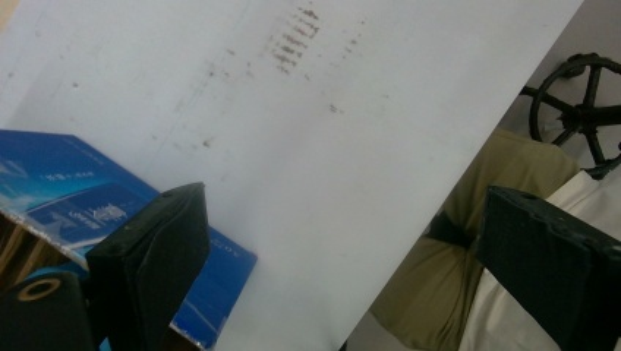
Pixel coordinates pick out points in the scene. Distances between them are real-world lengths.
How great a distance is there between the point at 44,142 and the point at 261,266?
0.243 metres

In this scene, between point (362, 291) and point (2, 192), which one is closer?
point (2, 192)

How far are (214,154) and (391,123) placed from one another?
0.654 ft

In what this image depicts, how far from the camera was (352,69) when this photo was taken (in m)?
0.347

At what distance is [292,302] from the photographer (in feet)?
1.203

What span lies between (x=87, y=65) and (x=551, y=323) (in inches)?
17.04

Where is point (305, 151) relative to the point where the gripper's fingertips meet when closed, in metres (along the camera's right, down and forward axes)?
(-0.016, -0.035, 0.240)

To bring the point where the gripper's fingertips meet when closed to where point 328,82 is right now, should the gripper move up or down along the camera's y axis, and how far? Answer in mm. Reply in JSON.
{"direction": "up", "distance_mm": 110}

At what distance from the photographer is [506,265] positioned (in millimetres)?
84

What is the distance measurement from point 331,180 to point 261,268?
0.129 metres

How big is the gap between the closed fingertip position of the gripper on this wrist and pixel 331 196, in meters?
0.246

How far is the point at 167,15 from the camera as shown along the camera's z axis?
341 millimetres

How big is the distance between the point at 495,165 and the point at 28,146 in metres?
0.574

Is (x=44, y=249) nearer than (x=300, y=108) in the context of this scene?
Yes

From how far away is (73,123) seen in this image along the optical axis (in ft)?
1.143

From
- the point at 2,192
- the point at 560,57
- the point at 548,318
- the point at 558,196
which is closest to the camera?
the point at 548,318

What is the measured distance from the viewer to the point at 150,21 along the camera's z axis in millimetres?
341

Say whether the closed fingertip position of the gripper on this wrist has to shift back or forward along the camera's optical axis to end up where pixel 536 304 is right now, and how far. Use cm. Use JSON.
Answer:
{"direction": "back", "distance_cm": 4.0}

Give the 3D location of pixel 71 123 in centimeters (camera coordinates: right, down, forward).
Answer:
(-26.5, -5.8, 34.8)

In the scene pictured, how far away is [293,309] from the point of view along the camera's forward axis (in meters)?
0.367

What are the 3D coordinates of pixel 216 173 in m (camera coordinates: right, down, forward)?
(-0.106, -0.003, 0.354)

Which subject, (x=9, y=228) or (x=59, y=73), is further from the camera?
(x=59, y=73)

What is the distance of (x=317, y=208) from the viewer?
359mm

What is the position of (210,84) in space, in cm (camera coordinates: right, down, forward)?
(-11.0, -10.0, 34.7)

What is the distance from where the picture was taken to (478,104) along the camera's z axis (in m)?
0.352

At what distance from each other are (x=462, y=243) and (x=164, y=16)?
0.571m

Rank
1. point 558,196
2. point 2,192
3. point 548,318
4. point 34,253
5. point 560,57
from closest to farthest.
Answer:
point 548,318, point 2,192, point 34,253, point 558,196, point 560,57
